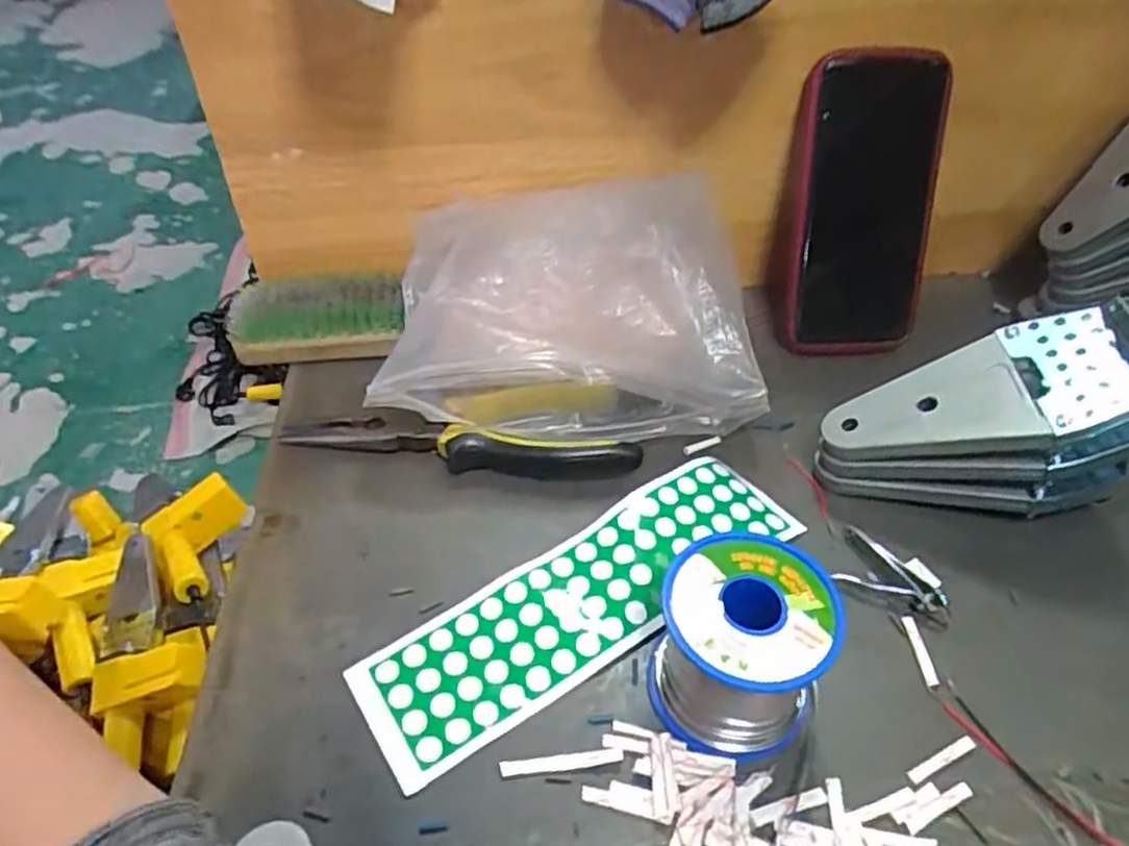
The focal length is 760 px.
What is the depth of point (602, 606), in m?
0.342
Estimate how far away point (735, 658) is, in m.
0.272
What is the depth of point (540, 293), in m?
0.385
